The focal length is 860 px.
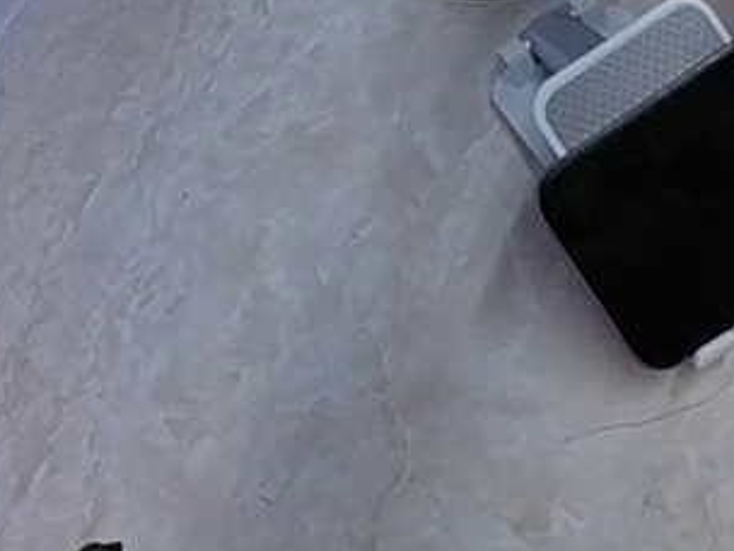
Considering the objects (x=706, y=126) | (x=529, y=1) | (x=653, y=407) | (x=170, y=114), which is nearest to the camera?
(x=706, y=126)

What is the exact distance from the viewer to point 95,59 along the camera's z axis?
49.8cm

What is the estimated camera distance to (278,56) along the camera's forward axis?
0.414 meters

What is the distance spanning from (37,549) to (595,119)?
28.6cm

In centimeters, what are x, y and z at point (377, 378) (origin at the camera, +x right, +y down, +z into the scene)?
(0.4, 3.7, 30.4)

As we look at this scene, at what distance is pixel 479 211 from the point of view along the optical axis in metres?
0.316

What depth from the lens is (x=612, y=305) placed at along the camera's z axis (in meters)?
0.239

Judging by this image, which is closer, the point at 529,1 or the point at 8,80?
the point at 529,1

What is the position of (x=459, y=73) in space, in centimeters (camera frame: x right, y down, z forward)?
(3.9, -8.5, 35.3)

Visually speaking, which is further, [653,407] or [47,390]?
[47,390]

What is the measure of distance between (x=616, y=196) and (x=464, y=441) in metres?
0.098

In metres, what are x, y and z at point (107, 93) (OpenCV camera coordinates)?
(-0.152, -0.102, 0.472)

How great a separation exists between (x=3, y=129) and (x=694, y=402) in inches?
17.60

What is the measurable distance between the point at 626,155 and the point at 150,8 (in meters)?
0.363

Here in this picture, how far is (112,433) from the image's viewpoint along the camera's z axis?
13.82 inches

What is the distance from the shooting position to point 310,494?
29.6 cm

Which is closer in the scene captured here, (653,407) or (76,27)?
(653,407)

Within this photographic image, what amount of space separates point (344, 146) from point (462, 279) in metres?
0.092

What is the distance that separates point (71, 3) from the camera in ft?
1.813

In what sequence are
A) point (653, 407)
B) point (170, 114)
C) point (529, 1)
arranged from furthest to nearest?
point (170, 114) > point (529, 1) > point (653, 407)

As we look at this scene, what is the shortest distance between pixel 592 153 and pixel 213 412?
18.3 cm

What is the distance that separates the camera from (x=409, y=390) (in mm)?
296

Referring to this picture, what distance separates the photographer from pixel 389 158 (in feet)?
1.146
